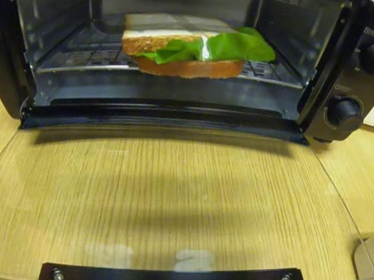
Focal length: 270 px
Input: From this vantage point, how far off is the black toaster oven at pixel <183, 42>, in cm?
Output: 18cm
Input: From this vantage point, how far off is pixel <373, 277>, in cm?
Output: 14cm
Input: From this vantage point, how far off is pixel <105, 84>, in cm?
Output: 24cm
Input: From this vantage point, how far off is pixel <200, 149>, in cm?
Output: 25cm
